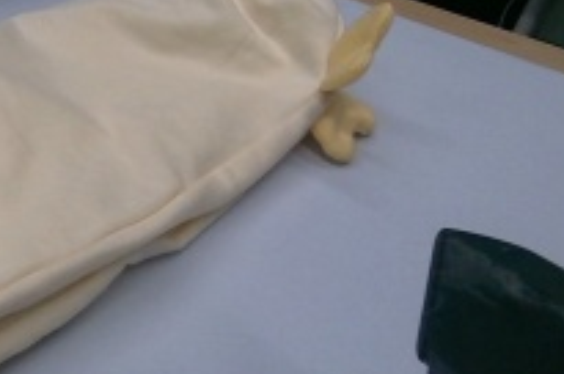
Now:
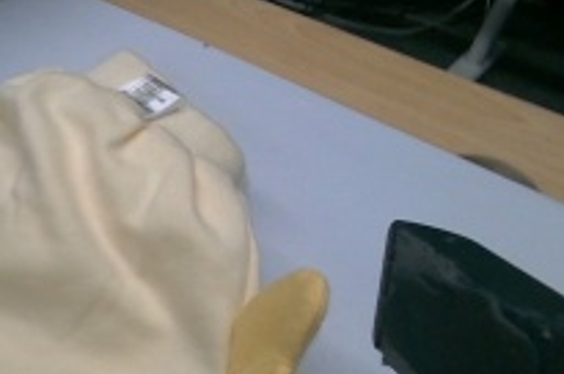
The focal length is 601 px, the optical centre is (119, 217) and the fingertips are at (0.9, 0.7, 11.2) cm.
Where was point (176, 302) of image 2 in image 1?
[292, 46]
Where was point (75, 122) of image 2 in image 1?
out of view
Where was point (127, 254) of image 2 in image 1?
[260, 21]
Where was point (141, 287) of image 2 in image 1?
[268, 39]
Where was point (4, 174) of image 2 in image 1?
out of view
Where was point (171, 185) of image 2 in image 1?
out of view
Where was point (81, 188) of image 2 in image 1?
out of view
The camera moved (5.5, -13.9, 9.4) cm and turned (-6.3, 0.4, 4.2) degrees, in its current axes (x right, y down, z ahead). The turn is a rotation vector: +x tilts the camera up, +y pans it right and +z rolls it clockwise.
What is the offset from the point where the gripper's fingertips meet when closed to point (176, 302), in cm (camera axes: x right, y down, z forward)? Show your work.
In image 1: (292, 46)
Lens distortion: small
With the camera's turn undone = (292, 46) rotated by (6.3, -0.4, -4.2) degrees = (278, -40)
Disparity in y = -40 − 302 = -342 px
Pixels from centre = -40 − 217 = -257 px
Depth = (focal length × move down − pixels from centre × move ahead) ÷ disparity = (601 × (-13.9) − (-257) × 9.4) ÷ (-342) = (-8353.9 − (-2415.8)) ÷ (-342) = -5938.1 ÷ (-342) = 17.4 cm
Right of the camera = (x − centre x) × depth ÷ focal length = (176 − 119) × 17.4 ÷ 601 = 1.7 cm
Down from the camera = (y − centre y) × depth ÷ focal length = (302 − 217) × 17.4 ÷ 601 = 2.5 cm
From the fingertips = (right, down, depth) − fingertips = (1.7, 2.5, 17.4) − (0.9, 0.7, 11.2) = (0.8, 1.8, 6.2) cm
Would the fingertips close on that exact spot? no
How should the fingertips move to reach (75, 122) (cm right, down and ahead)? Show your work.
In image 1: out of view, so can't triangulate
Depth by eye ≈ 19.4 cm
Right of the camera = (x − centre x) × depth ÷ focal length = (75 − 119) × 19.4 ÷ 601 = -1.4 cm
Down from the camera = (y − centre y) × depth ÷ focal length = (122 − 217) × 19.4 ÷ 601 = -3.1 cm
From the fingertips = (right, down, depth) − fingertips = (-1.4, -3.1, 19.4) − (0.9, 0.7, 11.2) = (-2.3, -3.8, 8.2) cm
Would the fingertips close on that exact spot? no
